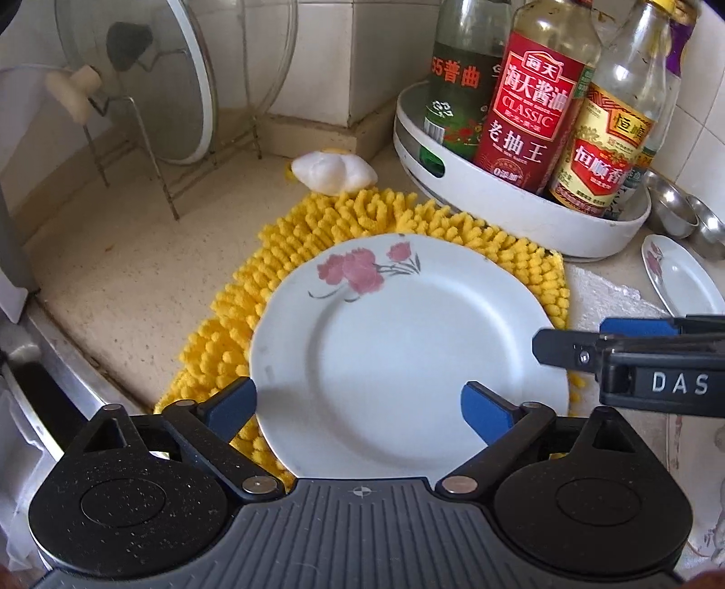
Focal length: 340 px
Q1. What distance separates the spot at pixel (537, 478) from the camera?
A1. about 2.3 in

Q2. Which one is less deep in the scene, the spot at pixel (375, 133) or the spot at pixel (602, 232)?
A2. the spot at pixel (602, 232)

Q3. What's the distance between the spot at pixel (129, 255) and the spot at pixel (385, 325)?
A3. about 8.3 in

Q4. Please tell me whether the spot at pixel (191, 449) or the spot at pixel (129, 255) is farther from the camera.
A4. the spot at pixel (129, 255)

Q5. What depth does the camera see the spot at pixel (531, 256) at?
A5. about 8.8 in

